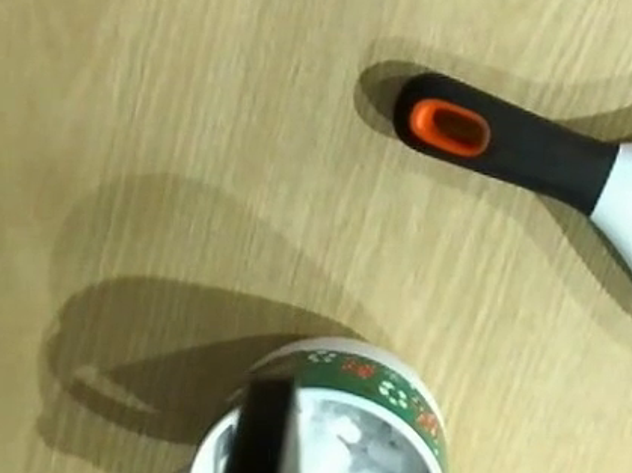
Which has more distance from the camera: the point at (585, 189) or the point at (85, 430)? Format: JSON
=> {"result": "point at (85, 430)"}
Is the point at (23, 36) less than 0.67 m away from where the picture was taken? Format: JSON
=> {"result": true}
What's the depth to the point at (260, 318) (meters)? Roughly is fine. Format: JSON
=> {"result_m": 0.56}
I'd like the distance from the camera to the point at (338, 308). Give it in meters. Roughly is fine. Format: JSON
=> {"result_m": 0.56}
How far does the camera sit from the point at (444, 348) (meters)? Roughly is fine. Format: JSON
=> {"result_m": 0.56}
From this vantage point, how far off is the point at (65, 113) (meters)? Roughly is fine. Format: JSON
=> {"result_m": 0.54}
The point at (444, 348) to the point at (260, 318), how far (meters)? Roughly is fine. Format: JSON
=> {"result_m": 0.09}
